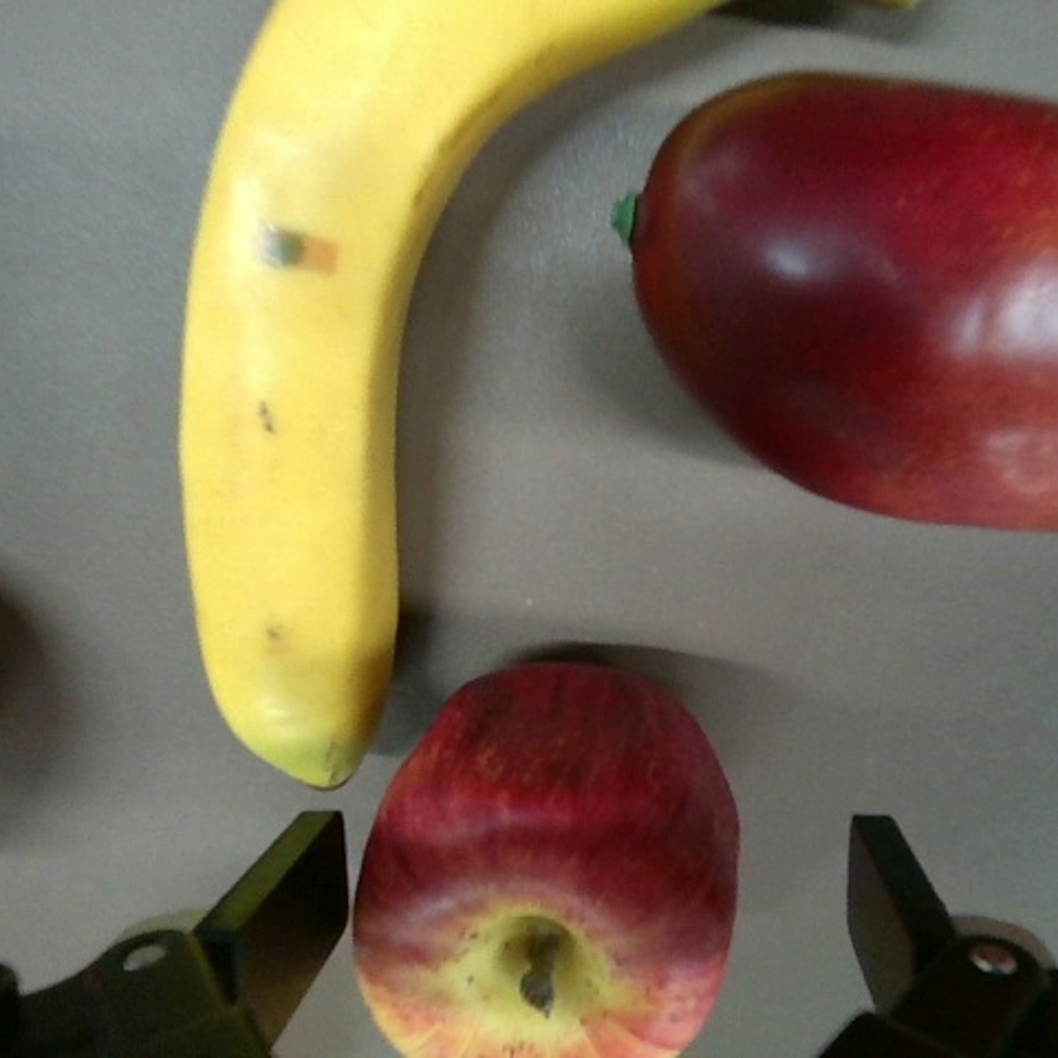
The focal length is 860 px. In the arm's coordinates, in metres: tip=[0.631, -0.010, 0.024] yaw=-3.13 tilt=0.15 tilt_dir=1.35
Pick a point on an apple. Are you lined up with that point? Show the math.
Apple: pixel (543, 884)
Going straight down, the gripper lands at: (597, 861)
Gap right in the picture ≈ -0.004 m
Gap up in the picture ≈ 0.019 m (as if seen from straight overhead; perspective puts the point's pixel below the landing spot)
Picture right, in the arm's axes = (cos(yaw), sin(yaw)) = (cos(-3.13), sin(-3.13)) = (-1.000, -0.012)
Picture up, in the arm's axes = (-sin(yaw), cos(yaw)) = (0.012, -1.000)
Move = gap right × picture right + gap up × picture up = -0.004 × (-1.000, -0.012) + 0.019 × (0.012, -1.000) = (0.004, -0.019) m
Goal = tip + move = (0.631, -0.010) + (0.004, -0.019) = (0.635, -0.029) m
Distance to move = √(0.004² + (-0.019)²) = 0.019 m
Lined up (within 0.02 m)? 0.019 < 0.02, so yes
